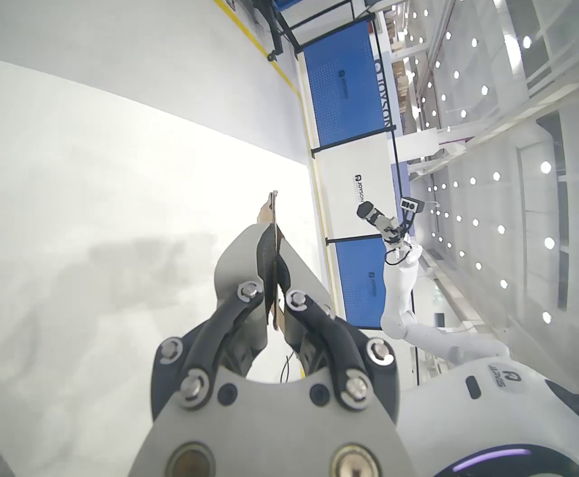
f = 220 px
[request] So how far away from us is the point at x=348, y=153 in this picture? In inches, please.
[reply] 125.2 in.
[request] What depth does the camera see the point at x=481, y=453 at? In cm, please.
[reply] 33.2 cm.
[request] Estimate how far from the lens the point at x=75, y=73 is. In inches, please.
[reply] 27.4 in.
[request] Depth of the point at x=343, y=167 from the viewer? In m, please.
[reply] 3.251 m.
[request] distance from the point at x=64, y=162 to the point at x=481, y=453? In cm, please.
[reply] 75.0 cm.
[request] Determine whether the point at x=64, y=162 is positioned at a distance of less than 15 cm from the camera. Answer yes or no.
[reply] No.
